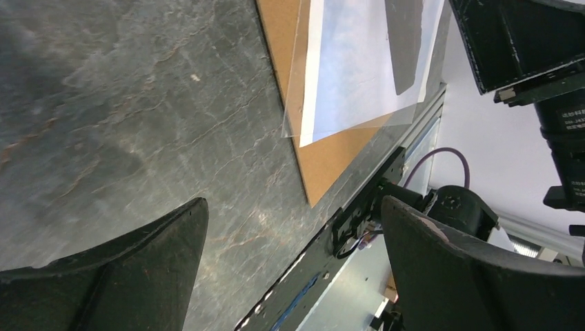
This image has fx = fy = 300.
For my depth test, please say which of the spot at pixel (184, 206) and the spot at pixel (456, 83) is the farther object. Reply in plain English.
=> When the spot at pixel (184, 206) and the spot at pixel (456, 83) are compared by camera distance, the farther is the spot at pixel (456, 83).
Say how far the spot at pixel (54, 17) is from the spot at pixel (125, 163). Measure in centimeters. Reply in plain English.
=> The spot at pixel (54, 17) and the spot at pixel (125, 163) are 6.6 cm apart.
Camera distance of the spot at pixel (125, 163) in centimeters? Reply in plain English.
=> Along the camera's viewing axis, the spot at pixel (125, 163) is 14.9 cm out.
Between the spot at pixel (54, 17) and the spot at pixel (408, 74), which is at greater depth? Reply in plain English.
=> Between the spot at pixel (54, 17) and the spot at pixel (408, 74), the object deeper in the scene is the spot at pixel (408, 74).
